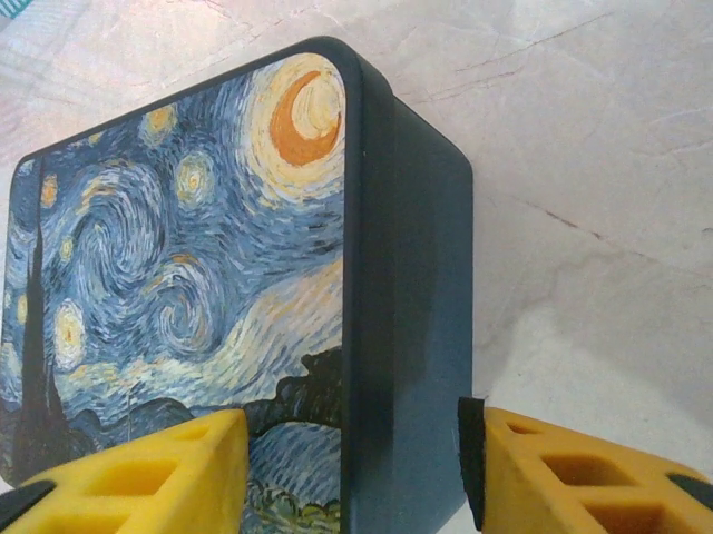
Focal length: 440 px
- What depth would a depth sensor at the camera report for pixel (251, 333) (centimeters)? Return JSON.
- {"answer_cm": 9.6}
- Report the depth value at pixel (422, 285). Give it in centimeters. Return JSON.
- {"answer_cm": 10.9}
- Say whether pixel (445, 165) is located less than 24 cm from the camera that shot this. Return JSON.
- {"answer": true}
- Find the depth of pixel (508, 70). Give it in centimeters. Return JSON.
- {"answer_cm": 14.3}
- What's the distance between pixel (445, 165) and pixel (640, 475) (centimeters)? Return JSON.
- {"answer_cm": 8.9}
